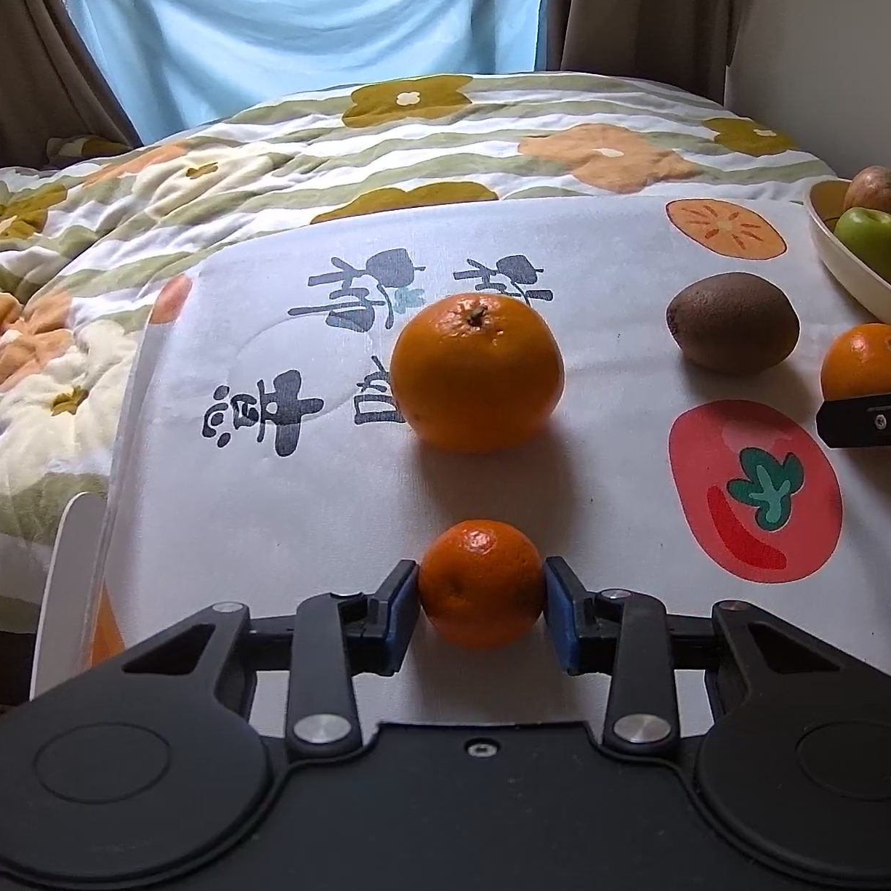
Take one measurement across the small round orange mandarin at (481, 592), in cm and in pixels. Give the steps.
Actual span ≈ 3.5 cm
Opposite edges: (481, 519), (481, 649)
Span in the image = 649 - 519 = 130 px
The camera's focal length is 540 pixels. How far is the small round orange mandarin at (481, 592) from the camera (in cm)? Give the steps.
Distance from the camera = focal length · actual span / span in the image = 540 · 3.5 / 130 = 14.5 cm
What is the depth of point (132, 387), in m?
0.211
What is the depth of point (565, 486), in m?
0.195
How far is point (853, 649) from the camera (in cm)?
15.0
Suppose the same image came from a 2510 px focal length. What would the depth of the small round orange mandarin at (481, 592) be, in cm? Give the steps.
Distance from the camera = focal length · actual span / span in the image = 2510 · 3.5 / 130 = 67.6 cm
